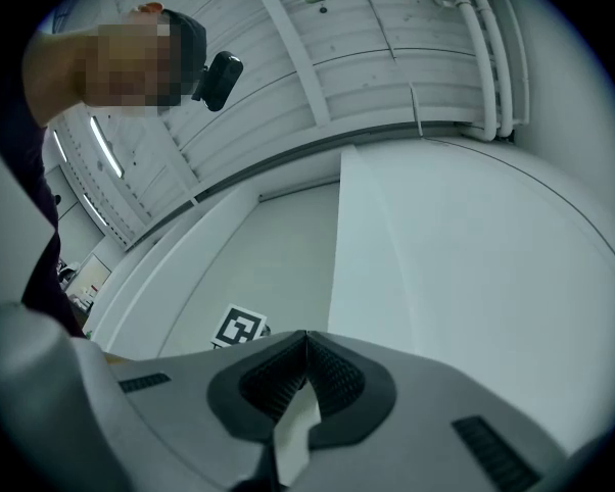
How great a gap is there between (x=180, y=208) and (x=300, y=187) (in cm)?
190.2

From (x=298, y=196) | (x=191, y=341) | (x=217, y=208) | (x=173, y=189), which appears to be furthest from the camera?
(x=173, y=189)

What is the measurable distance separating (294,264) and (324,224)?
267 millimetres

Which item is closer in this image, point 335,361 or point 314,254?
point 335,361

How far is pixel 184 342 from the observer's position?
0.486m

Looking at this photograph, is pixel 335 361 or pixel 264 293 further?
pixel 264 293

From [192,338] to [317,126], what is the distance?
4.730ft

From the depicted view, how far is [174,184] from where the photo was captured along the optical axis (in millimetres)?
1631

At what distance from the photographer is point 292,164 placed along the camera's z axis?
1093mm

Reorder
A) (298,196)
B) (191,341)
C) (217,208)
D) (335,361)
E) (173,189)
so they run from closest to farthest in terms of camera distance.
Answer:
1. (335,361)
2. (191,341)
3. (217,208)
4. (298,196)
5. (173,189)

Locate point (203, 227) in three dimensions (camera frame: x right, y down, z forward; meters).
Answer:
(-0.600, -0.113, 0.795)

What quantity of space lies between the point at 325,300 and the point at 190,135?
2.068m

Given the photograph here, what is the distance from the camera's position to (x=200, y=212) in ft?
5.271

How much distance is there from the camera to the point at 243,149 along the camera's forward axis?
1.314 m

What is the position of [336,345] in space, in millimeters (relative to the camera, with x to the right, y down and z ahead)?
(18, 60, 82)

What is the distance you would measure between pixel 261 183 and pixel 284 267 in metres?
0.917

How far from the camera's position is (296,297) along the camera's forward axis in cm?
50.4

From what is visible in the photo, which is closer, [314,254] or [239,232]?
[314,254]

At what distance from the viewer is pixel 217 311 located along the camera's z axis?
0.566 metres

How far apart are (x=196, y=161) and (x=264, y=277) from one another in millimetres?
1766

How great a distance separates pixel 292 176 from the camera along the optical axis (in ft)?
3.775

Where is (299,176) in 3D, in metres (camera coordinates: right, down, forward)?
(-0.058, -0.543, 1.140)

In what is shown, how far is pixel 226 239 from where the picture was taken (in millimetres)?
939
